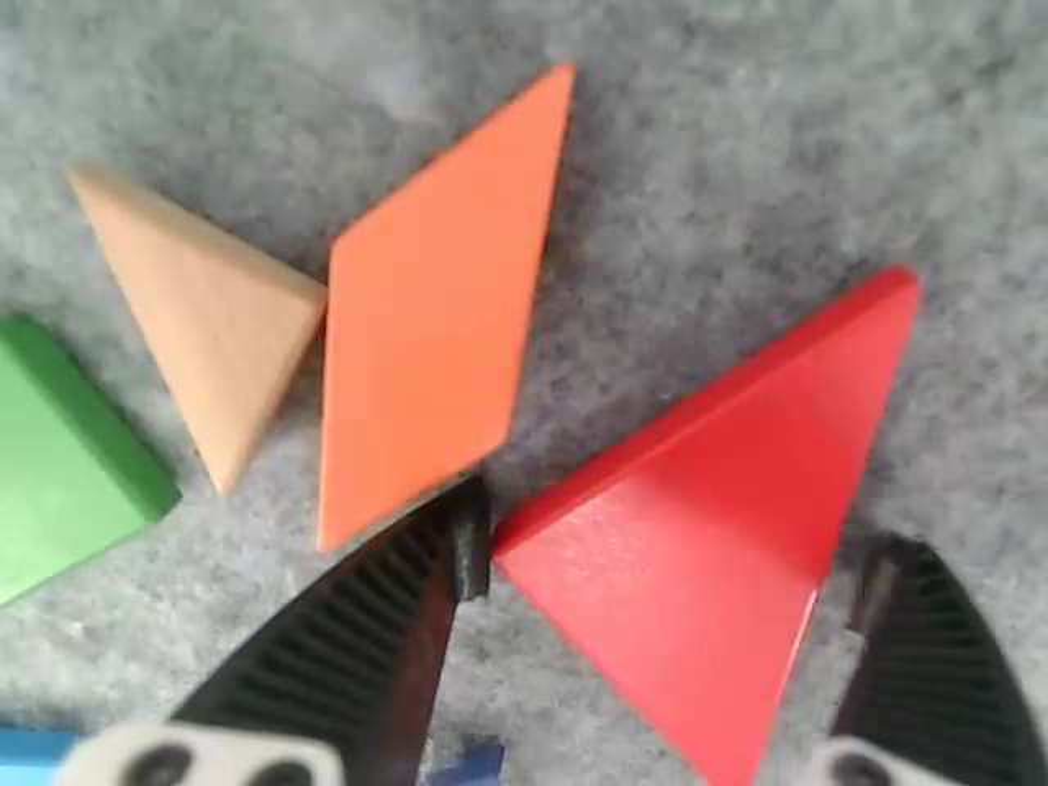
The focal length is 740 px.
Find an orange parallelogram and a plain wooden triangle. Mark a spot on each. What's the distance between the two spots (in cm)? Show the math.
Orange parallelogram: at (434, 313), depth ~ 10.2 cm
Plain wooden triangle: at (205, 320), depth ~ 10.1 cm
Difference across the image ~ 3.1 cm
Depth difference = 10.2 - 10.1 = 0.1 cm
Distance = sqrt(difference across the image**2 + depth difference**2) = sqrt(3.1**2 + 0.1**2) = 3.1 cm
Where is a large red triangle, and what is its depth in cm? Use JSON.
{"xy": [721, 524], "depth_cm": 11.5}
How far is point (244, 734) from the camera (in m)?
0.08
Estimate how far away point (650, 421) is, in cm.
11.4
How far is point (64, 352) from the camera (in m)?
0.11
